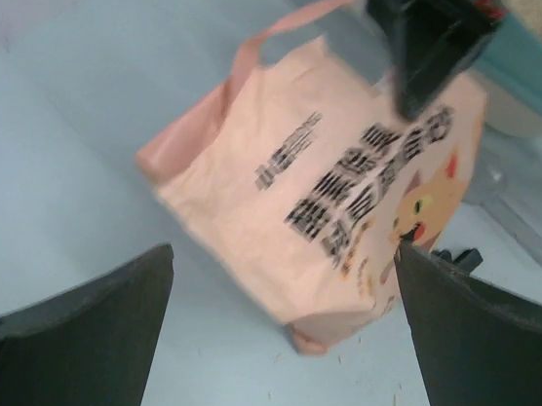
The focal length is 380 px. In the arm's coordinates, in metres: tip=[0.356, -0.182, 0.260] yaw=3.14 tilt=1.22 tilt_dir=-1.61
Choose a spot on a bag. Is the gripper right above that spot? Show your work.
Bag: pixel (294, 172)
Spot straight below the gripper: (271, 275)
Gap right in the image: about 0.015 m
Gap up in the image: about 0.064 m
Image right, in the arm's axes = (cos(yaw), sin(yaw)) = (cos(3.14), sin(3.14)) = (-1.000, 0.002)
Image up, in the arm's axes = (-sin(yaw), cos(yaw)) = (-0.002, -1.000)
Move = gap right * image right + gap up * image up = 0.015 * (-1.000, 0.002) + 0.064 * (-0.002, -1.000) = (-0.015, -0.064) m
Goal = tip + move = (0.356, -0.182) + (-0.015, -0.064) = (0.341, -0.246) m
Distance to move = sqrt((-0.015)^2 + (-0.064)^2) = 0.066 m
Lined up (within 0.02 m)? 0.066 >= 0.02, so no
